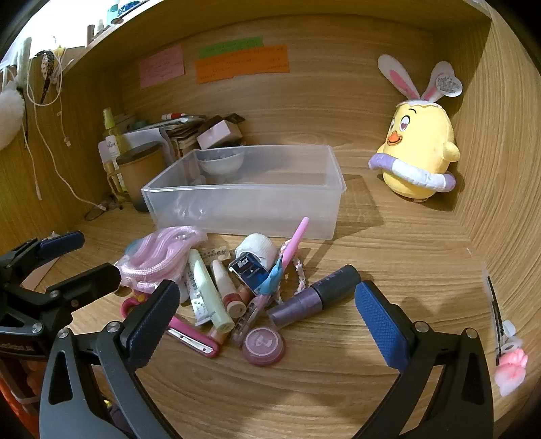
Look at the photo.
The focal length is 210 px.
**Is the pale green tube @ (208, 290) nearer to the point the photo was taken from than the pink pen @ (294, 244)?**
yes

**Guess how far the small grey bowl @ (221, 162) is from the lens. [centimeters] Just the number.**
37.3

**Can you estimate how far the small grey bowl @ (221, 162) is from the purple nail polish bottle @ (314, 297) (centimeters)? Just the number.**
30.1

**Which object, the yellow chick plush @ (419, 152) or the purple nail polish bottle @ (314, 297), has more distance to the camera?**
yellow chick plush

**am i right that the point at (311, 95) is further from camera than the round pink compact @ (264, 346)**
yes

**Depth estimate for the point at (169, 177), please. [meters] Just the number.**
0.300

